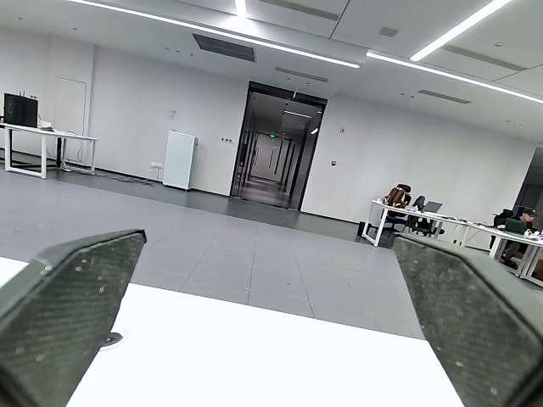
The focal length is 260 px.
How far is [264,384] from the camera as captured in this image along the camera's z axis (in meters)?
0.321

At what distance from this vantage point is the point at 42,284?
0.053 metres

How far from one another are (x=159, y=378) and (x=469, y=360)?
1.094ft

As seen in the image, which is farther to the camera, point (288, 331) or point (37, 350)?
point (288, 331)

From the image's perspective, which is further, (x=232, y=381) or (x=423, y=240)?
(x=232, y=381)

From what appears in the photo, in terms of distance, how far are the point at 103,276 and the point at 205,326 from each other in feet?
1.207

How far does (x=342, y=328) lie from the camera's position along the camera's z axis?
46.8 centimetres

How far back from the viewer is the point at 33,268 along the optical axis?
0.056m

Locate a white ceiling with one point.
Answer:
(281, 26)

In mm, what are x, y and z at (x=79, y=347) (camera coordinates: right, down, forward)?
(-47, 32, 64)

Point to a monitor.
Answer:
(19, 110)

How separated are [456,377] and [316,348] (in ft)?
1.228

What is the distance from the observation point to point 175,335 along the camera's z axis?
372 millimetres

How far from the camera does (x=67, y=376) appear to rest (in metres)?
0.059

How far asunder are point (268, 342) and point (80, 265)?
1.249ft

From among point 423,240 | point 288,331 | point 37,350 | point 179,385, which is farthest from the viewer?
point 288,331

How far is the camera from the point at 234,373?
1.078 feet

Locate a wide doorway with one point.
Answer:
(276, 148)

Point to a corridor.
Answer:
(274, 174)

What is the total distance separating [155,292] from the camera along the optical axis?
18.15 inches

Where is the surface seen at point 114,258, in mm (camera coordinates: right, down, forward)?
(-47, 12, 78)
